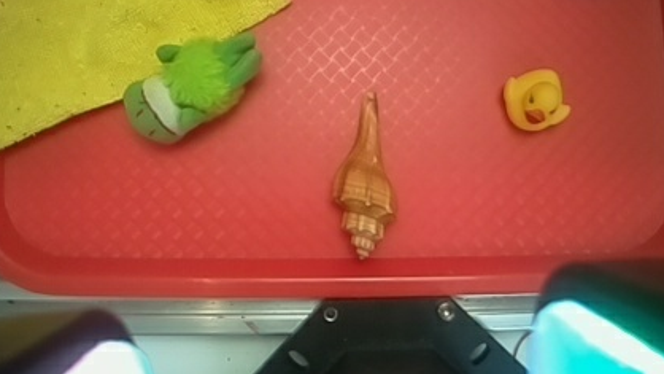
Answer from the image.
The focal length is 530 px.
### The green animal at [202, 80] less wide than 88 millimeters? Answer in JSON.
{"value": true}

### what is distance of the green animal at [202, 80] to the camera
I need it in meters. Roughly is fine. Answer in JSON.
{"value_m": 0.26}

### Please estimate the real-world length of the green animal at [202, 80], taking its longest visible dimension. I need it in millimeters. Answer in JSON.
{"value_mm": 71}

